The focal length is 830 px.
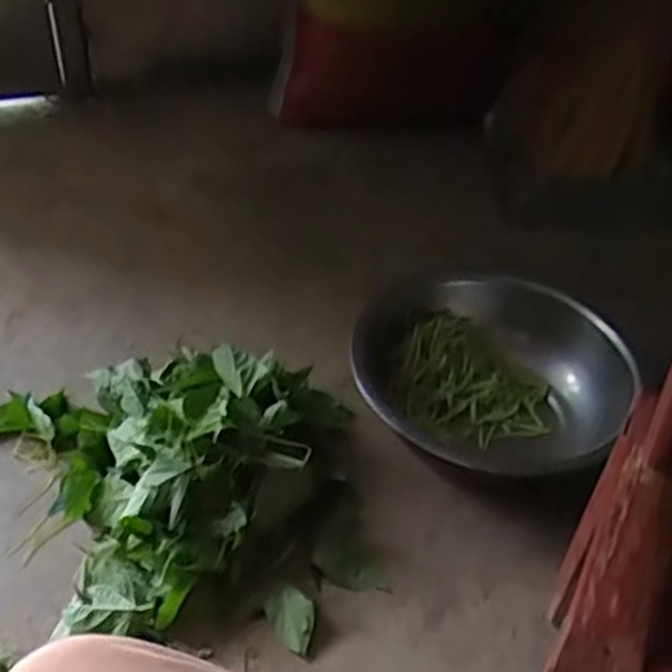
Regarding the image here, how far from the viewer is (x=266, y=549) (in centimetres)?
83.0

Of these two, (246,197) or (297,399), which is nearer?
(297,399)

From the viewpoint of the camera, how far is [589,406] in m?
1.01

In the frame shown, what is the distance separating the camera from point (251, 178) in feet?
4.38

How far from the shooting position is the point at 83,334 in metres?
1.10

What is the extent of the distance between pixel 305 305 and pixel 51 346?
1.354ft

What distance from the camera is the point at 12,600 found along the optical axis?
80.9 centimetres

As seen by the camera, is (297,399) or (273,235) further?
(273,235)

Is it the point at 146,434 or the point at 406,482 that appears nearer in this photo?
the point at 146,434

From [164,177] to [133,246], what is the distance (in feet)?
0.43

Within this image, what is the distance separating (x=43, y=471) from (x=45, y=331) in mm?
235

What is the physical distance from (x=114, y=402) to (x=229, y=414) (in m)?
0.20

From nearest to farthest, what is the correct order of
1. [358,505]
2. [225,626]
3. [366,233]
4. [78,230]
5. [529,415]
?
[225,626] → [358,505] → [529,415] → [366,233] → [78,230]

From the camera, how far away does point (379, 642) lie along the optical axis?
0.79 meters

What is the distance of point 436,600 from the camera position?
845 mm

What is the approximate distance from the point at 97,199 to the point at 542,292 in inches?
31.24

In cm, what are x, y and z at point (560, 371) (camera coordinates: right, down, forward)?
(28.3, 4.5, 104.8)

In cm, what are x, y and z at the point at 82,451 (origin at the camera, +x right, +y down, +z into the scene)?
(-28.1, 12.8, 92.0)

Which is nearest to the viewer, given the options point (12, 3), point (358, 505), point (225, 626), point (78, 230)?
point (225, 626)

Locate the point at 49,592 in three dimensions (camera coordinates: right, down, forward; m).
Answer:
(-0.278, 0.249, 0.811)

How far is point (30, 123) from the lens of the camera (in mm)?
1620

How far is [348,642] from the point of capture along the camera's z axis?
0.79m

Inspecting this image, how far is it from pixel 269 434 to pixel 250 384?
0.08 metres
